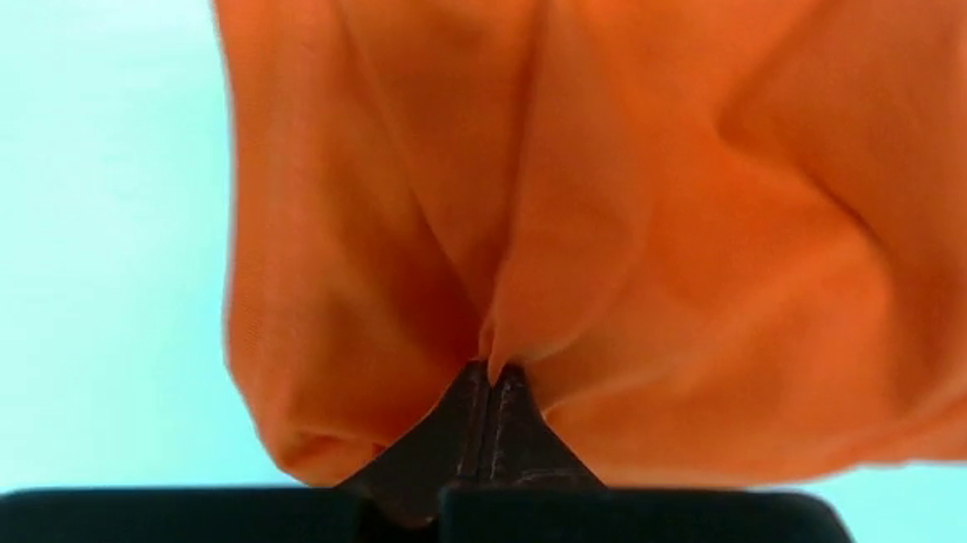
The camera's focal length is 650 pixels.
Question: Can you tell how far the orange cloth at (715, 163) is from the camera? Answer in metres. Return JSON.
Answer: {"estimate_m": 0.159}

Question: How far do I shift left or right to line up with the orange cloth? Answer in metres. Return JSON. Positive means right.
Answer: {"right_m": 0.053}

